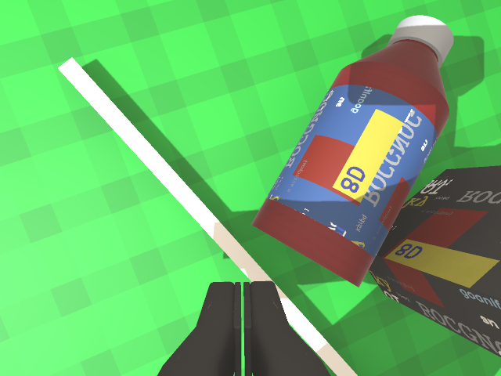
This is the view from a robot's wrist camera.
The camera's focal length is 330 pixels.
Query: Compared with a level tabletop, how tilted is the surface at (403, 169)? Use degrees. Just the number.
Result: 20
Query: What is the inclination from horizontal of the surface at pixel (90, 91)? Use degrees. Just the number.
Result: 0
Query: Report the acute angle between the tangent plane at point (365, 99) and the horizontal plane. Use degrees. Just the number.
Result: 38
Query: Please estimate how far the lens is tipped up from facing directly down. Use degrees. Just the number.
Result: 11
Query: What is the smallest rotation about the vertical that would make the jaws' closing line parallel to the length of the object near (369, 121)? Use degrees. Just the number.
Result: 59
